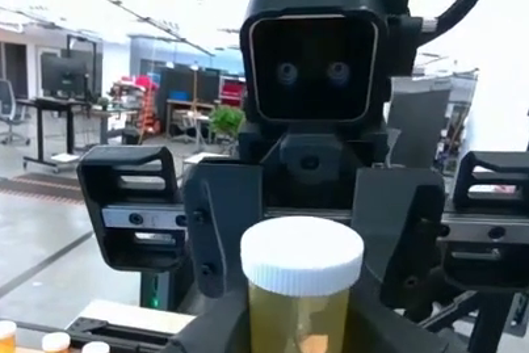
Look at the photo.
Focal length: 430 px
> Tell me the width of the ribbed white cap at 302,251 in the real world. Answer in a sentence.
A gripper closing on the ribbed white cap at 302,251 needs an opening of about 0.025 m.
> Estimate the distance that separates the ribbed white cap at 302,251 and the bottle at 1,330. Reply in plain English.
Straight-line distance, the ribbed white cap at 302,251 to the bottle at 1,330: 0.486 m.
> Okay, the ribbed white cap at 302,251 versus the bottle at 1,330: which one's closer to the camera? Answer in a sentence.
Measured from the camera, the closer of the ribbed white cap at 302,251 and the bottle at 1,330 is the ribbed white cap.
